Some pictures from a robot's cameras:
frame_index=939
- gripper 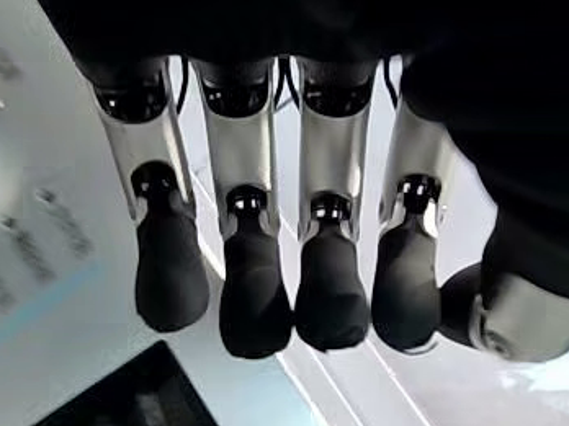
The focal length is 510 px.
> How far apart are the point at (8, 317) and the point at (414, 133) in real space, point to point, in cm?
roughly 15.9 centimeters
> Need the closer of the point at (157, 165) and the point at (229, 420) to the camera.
The point at (157, 165), by the look of it.
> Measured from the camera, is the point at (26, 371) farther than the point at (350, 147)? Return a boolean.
true
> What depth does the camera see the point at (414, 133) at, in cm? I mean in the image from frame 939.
I'd estimate 11.9 centimeters.
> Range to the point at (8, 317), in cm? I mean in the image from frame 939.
It's roughly 18.6 centimeters from the lens.
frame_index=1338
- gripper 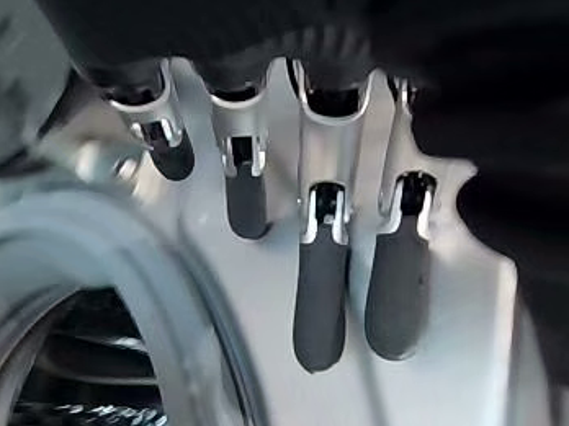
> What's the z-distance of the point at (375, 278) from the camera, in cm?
Roughly 15.7 centimeters.
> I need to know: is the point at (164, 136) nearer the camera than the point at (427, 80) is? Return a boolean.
false
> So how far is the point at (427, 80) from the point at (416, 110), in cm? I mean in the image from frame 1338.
Estimated: 0.5 centimeters.
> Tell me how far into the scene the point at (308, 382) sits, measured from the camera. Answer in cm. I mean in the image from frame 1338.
It's about 18.1 centimeters away.
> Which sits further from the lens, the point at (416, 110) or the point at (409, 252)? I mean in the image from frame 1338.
Probably the point at (409, 252).
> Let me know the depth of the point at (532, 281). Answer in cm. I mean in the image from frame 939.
Approximately 8.8 centimeters.
